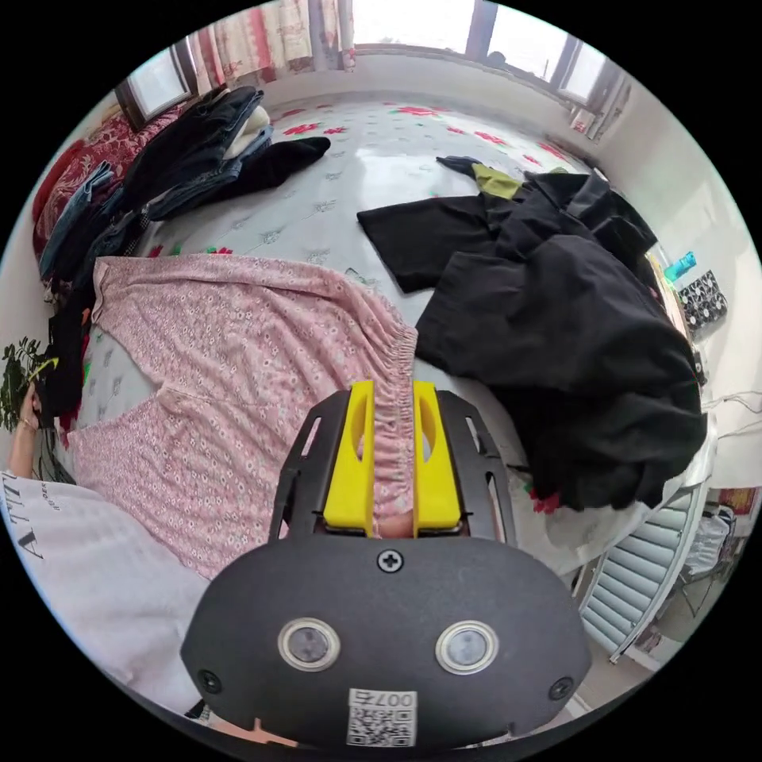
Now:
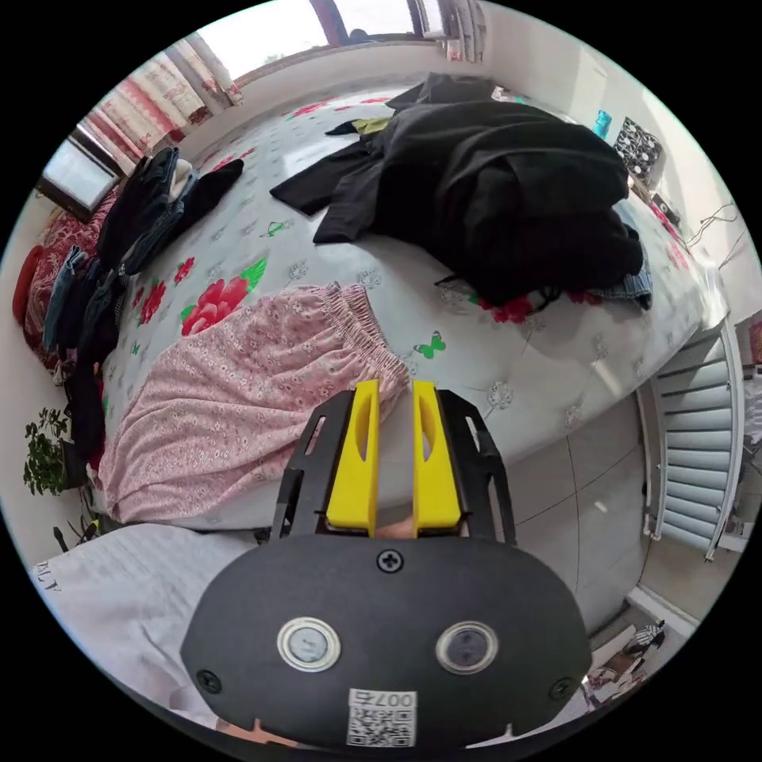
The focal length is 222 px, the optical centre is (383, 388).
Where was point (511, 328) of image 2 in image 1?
[541, 517]
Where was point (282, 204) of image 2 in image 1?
[370, 246]
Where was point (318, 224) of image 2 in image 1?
[415, 317]
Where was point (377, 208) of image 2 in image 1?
[508, 388]
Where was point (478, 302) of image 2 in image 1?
[529, 491]
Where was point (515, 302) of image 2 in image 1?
[554, 495]
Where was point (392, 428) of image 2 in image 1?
hidden
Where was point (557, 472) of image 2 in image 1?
hidden
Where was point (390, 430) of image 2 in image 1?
hidden
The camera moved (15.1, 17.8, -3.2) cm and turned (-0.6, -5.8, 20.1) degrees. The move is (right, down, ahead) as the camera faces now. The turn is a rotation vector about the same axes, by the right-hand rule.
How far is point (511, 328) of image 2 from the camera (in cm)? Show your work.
In image 1: (541, 517)
Lens distortion: too large to triangulate
Depth by eye ≈ 26.3 cm
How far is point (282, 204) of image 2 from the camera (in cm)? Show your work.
In image 1: (370, 246)
Lens distortion: too large to triangulate
Depth by eye ≈ 36.1 cm
